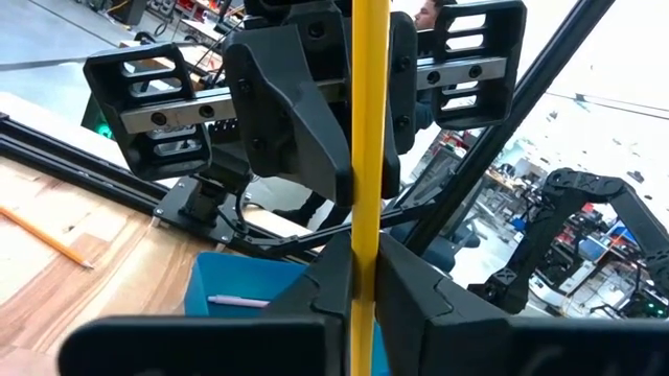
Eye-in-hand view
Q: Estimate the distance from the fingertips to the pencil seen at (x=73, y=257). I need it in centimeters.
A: 44.2 centimeters
